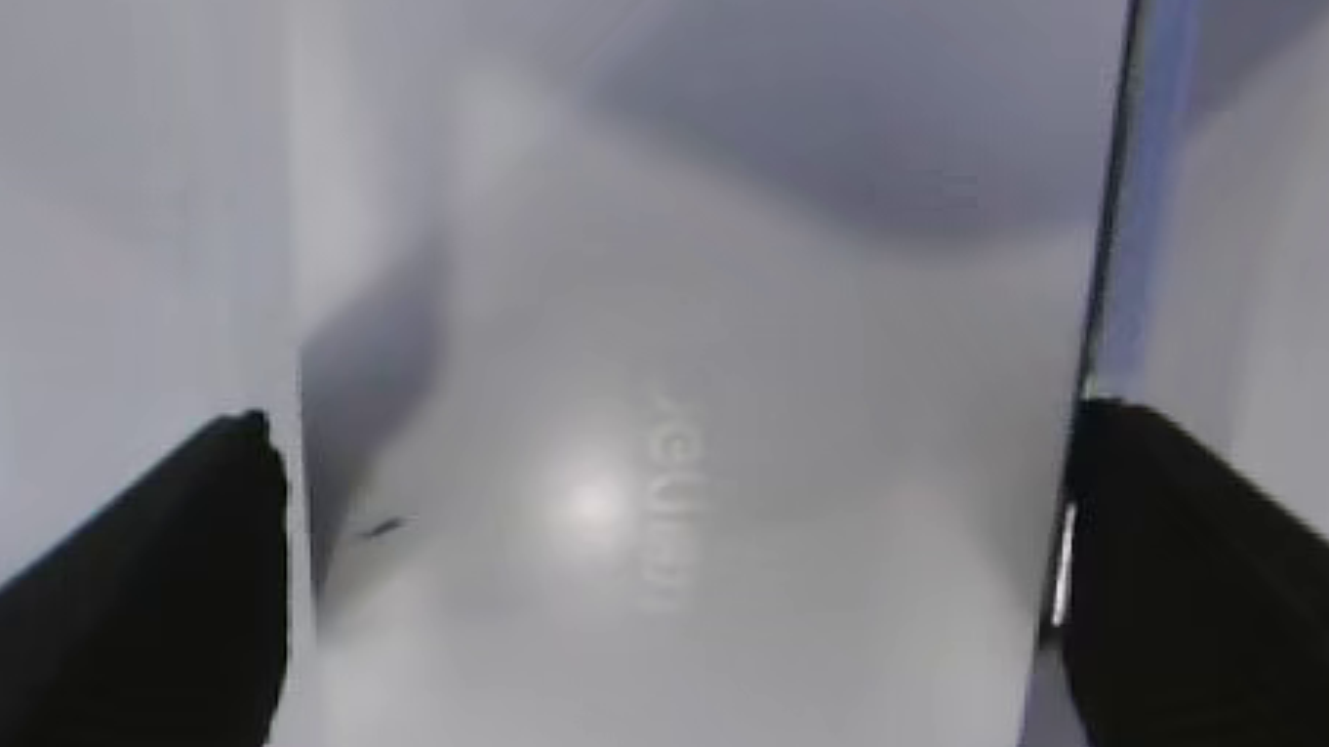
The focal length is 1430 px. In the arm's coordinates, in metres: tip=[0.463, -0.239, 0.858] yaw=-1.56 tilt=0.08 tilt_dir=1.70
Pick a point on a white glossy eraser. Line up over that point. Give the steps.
White glossy eraser: pixel (706, 227)
Going straight down, the gripper lands at: (669, 500)
Error right in the image ≈ 0.002 m
Error up in the image ≈ 0.026 m
Image right, in the arm's axes = (cos(yaw), sin(yaw)) = (cos(-1.56), sin(-1.56)) = (0.011, -1.000)
Image up, in the arm's axes = (-sin(yaw), cos(yaw)) = (1.000, 0.011)
Move = error right · image right + error up · image up = 0.002 · (0.011, -1.000) + 0.026 · (1.000, 0.011) = (0.026, -0.002) m
Target = tip + move = (0.463, -0.239) + (0.026, -0.002) = (0.489, -0.241) m
Length of the move = √(0.026² + (-0.002)²) = 0.026 m
Lined up to begin with (within 0.02 m)? 0.026 ≥ 0.02, so no
